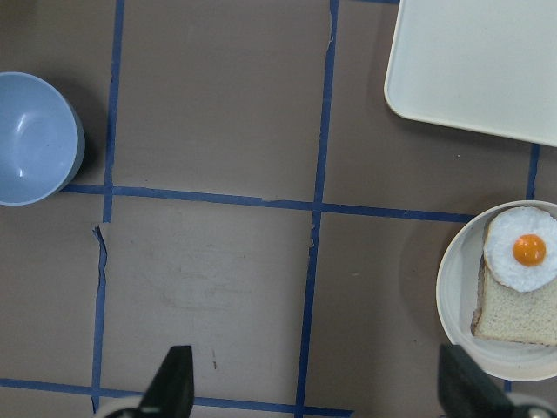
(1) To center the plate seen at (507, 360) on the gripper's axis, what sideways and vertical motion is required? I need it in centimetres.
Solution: Approximately 24.2 cm to the right and 14.5 cm down.
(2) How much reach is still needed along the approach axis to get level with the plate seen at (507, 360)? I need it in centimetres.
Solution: 28.2 cm or so.
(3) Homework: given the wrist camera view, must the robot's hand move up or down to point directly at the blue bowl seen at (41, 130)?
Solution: I'd say up.
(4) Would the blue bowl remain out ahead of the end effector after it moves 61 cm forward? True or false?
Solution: false
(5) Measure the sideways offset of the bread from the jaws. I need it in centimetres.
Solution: Best guess: 23.6 cm to the right.
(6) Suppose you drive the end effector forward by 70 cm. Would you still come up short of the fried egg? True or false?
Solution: false
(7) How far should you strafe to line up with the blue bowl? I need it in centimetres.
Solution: My estimate is 28.5 cm to the left.
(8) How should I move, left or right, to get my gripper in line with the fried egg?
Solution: Right for the fried egg.
